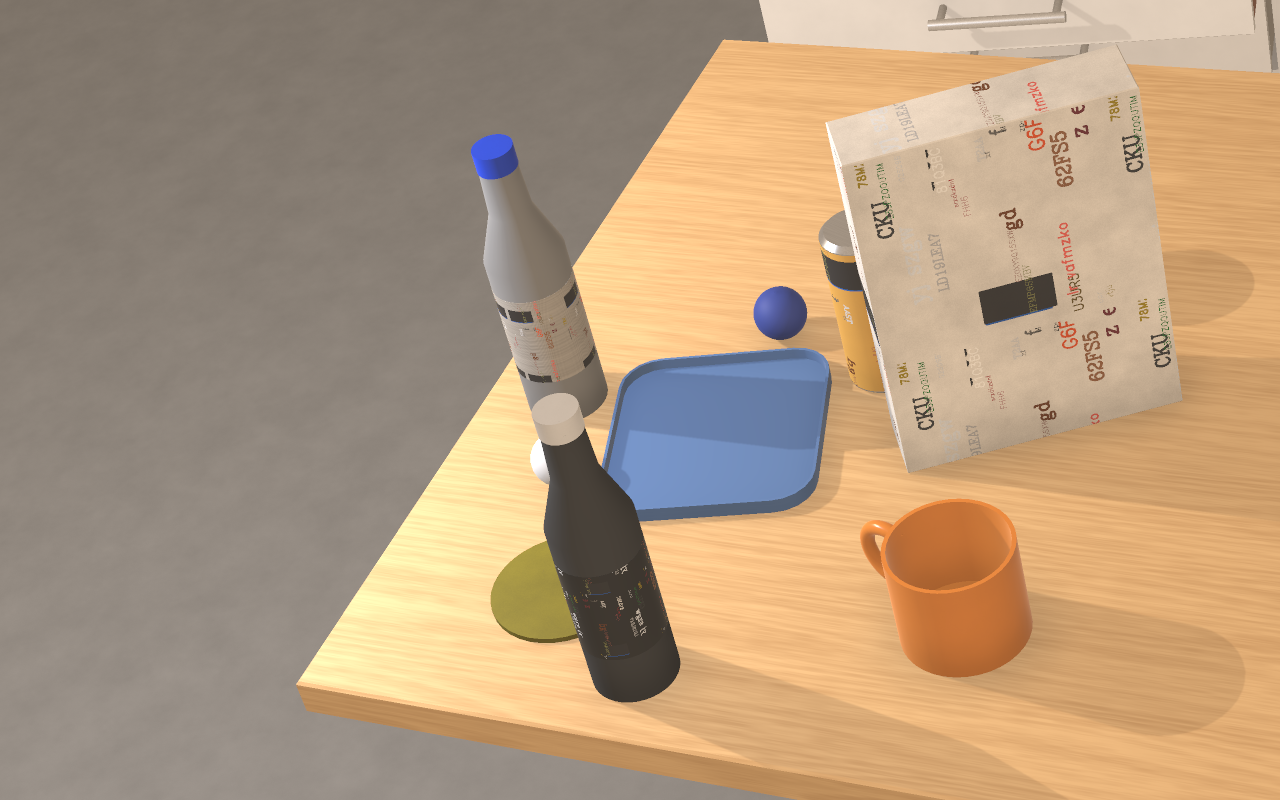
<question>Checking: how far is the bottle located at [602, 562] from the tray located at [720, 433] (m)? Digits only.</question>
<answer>0.29</answer>
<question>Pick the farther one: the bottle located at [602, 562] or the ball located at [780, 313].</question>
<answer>ball</answer>
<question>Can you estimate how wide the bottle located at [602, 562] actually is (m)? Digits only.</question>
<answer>0.06</answer>
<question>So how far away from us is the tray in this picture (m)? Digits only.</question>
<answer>2.16</answer>
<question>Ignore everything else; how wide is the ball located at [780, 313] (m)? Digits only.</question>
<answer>0.04</answer>
